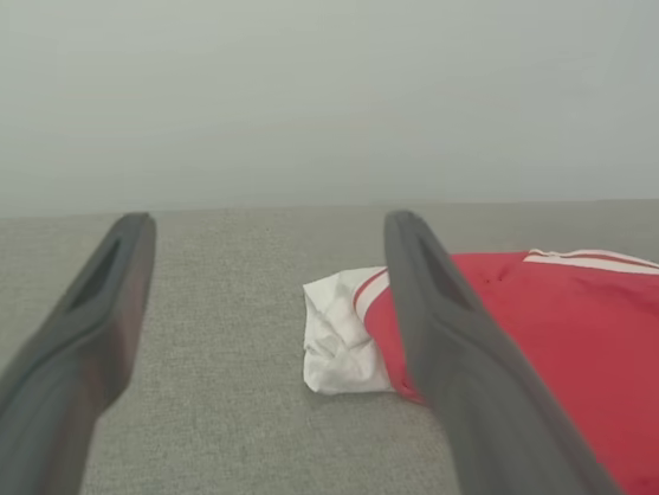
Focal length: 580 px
Looking at this photo, would you say the spot at pixel [256, 11] is nearer to the camera than the shirt at [637, 373]?
No
Which has the larger depth value, the spot at pixel [200, 207] or the spot at pixel [356, 368]? Use a full sentence.
Between the spot at pixel [200, 207] and the spot at pixel [356, 368], the one lying at greater depth is the spot at pixel [200, 207].
Taking depth into account, what's the distance between the shirt at [637, 373] and the spot at pixel [270, 469]? Use a full sentence.
The 3D distance between the shirt at [637, 373] and the spot at pixel [270, 469] comes to 16.6 cm.
i need the depth for the spot at pixel [330, 426]
Use a full sentence.
Relative to the camera, the spot at pixel [330, 426] sits at a depth of 29.0 cm.
